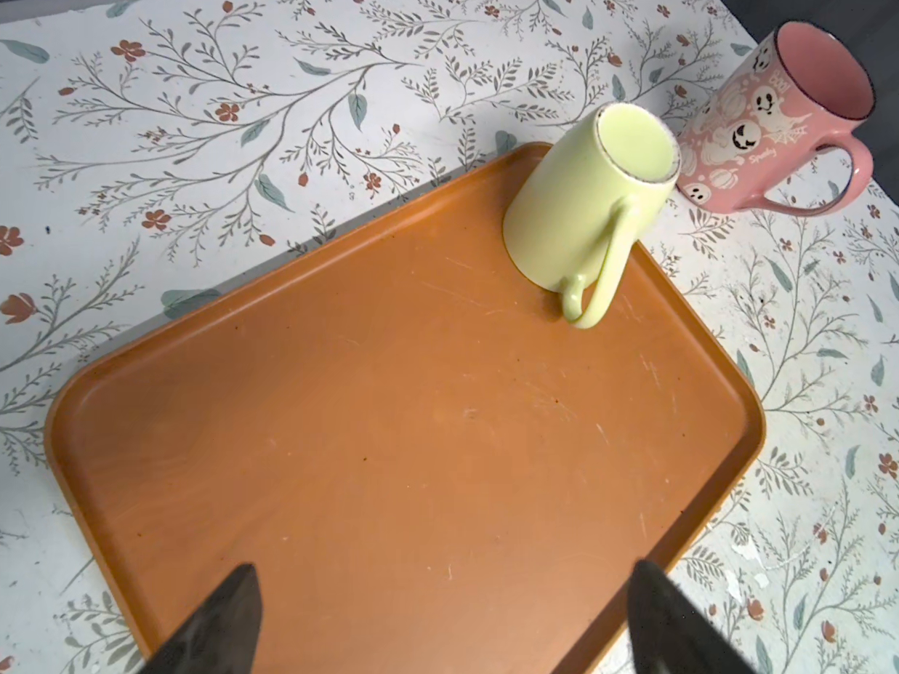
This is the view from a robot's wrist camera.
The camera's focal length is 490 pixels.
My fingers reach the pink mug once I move 237 mm right, 54 mm up and 294 mm forward.
